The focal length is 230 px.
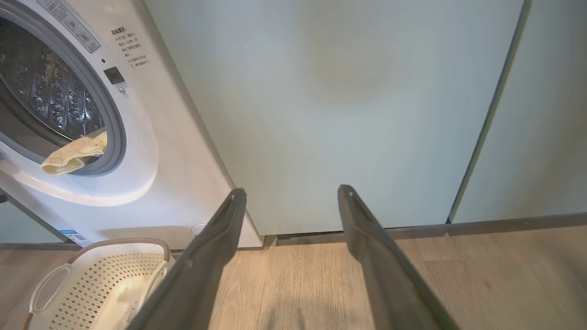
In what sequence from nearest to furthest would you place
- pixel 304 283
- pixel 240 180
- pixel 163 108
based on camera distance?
pixel 163 108
pixel 240 180
pixel 304 283

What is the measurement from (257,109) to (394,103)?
0.633 feet

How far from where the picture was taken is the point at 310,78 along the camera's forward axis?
29.3cm

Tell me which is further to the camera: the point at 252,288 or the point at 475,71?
the point at 252,288

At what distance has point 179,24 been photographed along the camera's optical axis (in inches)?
10.14

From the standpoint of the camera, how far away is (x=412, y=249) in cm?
53.7

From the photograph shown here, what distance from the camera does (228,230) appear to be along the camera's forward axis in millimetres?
83

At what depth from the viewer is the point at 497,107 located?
0.307 m

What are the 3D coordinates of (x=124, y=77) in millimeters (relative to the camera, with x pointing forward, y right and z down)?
(318, -250, -131)

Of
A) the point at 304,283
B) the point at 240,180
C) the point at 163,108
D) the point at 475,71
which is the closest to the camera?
the point at 475,71

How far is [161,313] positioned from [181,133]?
34.8 centimetres

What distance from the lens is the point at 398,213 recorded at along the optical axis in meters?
0.465

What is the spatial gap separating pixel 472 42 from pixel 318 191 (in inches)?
12.21

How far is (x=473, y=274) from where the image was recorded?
46.7cm

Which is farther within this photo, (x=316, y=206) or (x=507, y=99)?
(x=316, y=206)

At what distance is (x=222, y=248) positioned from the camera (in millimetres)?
80

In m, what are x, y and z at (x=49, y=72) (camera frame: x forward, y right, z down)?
(0.351, -0.415, -0.160)

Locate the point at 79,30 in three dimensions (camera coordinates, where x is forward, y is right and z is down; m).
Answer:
(0.278, -0.287, -0.182)

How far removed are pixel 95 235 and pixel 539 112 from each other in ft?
3.287

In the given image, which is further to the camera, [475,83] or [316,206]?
[316,206]

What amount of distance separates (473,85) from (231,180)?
0.411 metres

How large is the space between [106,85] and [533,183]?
2.433ft

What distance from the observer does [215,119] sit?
0.339 meters
